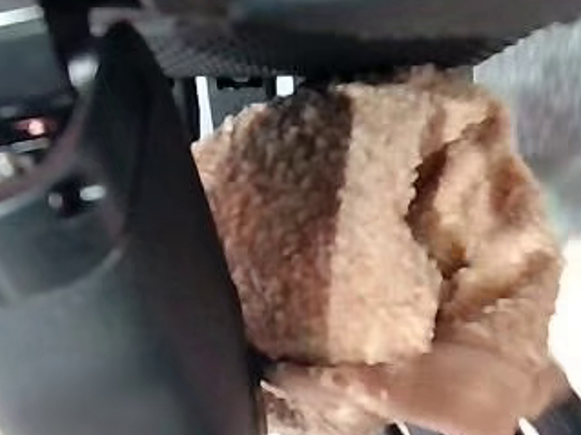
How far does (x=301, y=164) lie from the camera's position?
93 mm

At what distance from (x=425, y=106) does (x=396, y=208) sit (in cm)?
1.7

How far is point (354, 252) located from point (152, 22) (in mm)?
46

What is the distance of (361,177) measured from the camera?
0.090 metres

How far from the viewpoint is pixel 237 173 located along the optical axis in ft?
0.320

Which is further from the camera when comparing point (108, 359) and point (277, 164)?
point (277, 164)

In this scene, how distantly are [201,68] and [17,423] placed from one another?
56 millimetres

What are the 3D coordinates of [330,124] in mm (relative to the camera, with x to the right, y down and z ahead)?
(7, -15, 91)

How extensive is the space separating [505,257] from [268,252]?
4.2 cm

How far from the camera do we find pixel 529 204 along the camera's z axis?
98 millimetres

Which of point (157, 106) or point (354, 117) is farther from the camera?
point (354, 117)

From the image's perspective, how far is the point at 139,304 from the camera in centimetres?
6.1

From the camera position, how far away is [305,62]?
3.29 inches

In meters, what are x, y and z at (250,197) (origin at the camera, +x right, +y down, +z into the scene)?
(-0.007, -0.003, 0.096)

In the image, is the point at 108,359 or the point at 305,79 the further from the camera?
the point at 305,79

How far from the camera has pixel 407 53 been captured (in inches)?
3.16

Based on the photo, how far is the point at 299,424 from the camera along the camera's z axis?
3.77 inches
